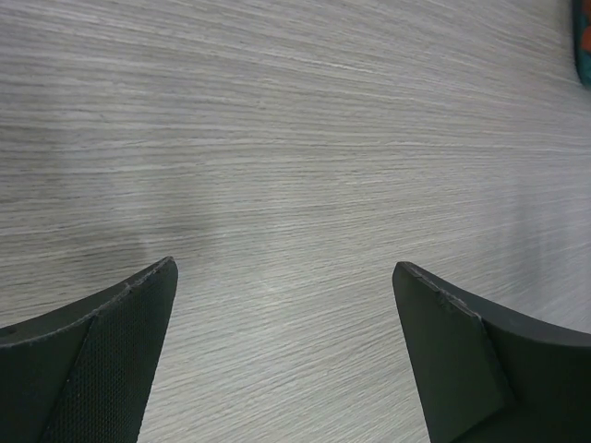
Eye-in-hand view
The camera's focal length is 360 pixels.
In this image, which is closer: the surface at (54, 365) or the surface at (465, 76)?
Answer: the surface at (54, 365)
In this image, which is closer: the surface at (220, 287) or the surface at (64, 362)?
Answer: the surface at (64, 362)
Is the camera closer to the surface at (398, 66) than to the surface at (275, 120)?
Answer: no
